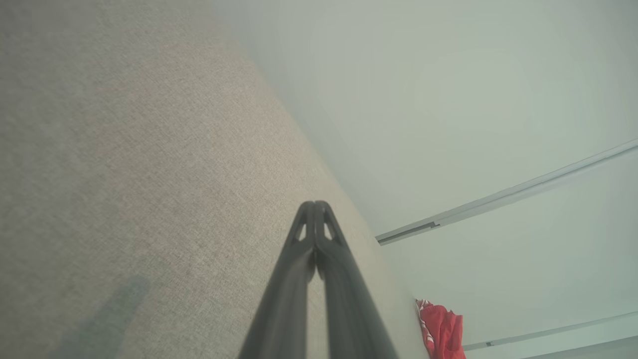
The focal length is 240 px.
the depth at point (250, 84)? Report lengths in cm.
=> 34.6 centimetres or so.
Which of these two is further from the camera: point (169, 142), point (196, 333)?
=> I'd go with point (169, 142).
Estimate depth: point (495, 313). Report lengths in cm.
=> Estimated at 118.0 centimetres.
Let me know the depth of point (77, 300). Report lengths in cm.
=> Its depth is about 11.0 centimetres.
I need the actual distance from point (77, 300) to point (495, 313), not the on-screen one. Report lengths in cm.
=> My estimate is 156.5 centimetres.
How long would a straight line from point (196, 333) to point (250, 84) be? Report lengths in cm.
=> About 31.2 centimetres.
